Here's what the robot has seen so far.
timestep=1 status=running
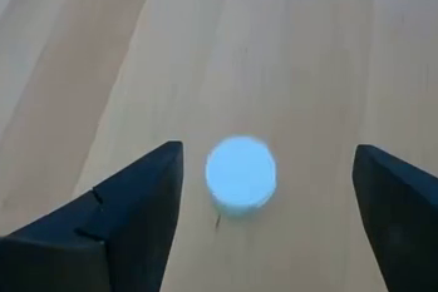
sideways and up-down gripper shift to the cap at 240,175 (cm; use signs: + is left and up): [+0.8, -2.4]
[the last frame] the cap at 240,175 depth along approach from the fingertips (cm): 3.4
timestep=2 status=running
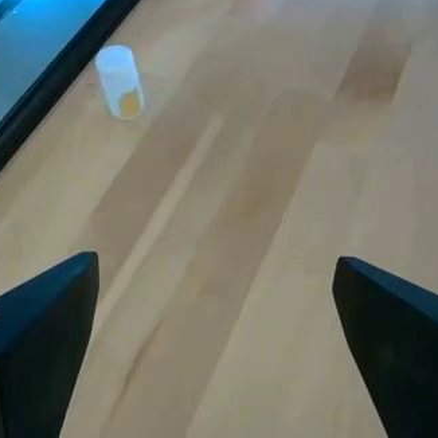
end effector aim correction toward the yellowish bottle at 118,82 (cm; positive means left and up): [+6.2, +2.3]
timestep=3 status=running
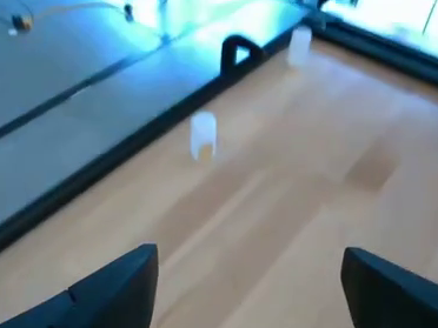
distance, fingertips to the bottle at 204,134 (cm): 39.3
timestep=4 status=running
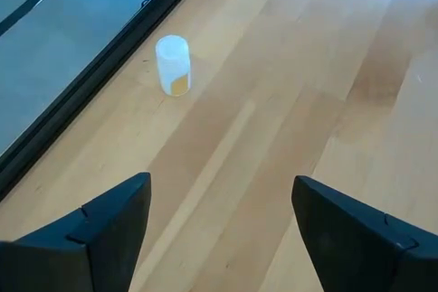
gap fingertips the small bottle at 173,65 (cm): 19.5
